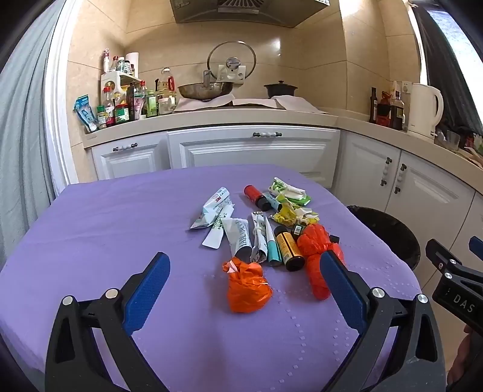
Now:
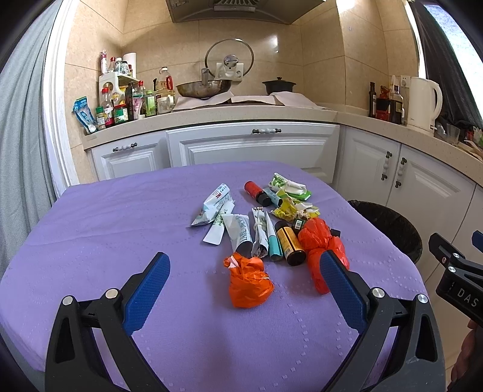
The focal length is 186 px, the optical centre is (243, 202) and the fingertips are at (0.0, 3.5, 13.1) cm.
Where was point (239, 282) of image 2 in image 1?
[238, 287]
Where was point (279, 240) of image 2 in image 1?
[278, 246]
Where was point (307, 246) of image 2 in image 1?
[305, 252]
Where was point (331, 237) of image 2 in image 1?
[330, 243]
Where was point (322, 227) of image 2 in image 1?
[321, 233]
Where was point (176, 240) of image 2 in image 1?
[175, 242]
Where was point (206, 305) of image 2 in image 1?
[204, 309]
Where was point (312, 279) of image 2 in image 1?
[311, 284]
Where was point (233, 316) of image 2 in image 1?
[231, 320]
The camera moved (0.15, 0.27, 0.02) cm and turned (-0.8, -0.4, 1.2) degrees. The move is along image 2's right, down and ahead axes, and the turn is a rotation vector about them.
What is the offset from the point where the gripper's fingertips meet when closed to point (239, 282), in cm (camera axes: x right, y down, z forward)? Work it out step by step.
In image 1: (238, 287)
Lens distortion: small
Without the rotation = (238, 287) rotated by (0.8, 0.4, -1.2) degrees = (241, 284)
Parallax in x = 241 − 239 = 2 px, too small to triangulate
Estimated depth ≈ 15.3 cm
Right of the camera ≈ -0.4 cm
Down from the camera ≈ 7.1 cm
From the fingertips = (right, down, depth) − fingertips = (-0.4, 7.1, 15.3) − (0.0, 3.5, 13.1) = (-0.4, 3.6, 2.2) cm
If I closed now, would that point be between the fingertips? no
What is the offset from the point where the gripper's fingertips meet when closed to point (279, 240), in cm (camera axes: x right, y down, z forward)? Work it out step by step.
In image 1: (278, 246)
Lens distortion: small
Without the rotation = (278, 246) rotated by (0.8, 0.4, -1.2) degrees = (280, 243)
Parallax in y = 243 − 240 = 3 px, too small to triangulate
Estimated depth ≈ 22.9 cm
Right of the camera = (x − centre x) × depth ÷ focal length = (279 − 243) × 22.9 ÷ 186 = 4.4 cm
Down from the camera = (y − centre y) × depth ÷ focal length = (240 − 202) × 22.9 ÷ 186 = 4.7 cm
From the fingertips = (right, down, depth) − fingertips = (4.4, 4.7, 22.9) − (0.0, 3.5, 13.1) = (4.4, 1.2, 9.8) cm
If I closed now, would that point be between the fingertips? no
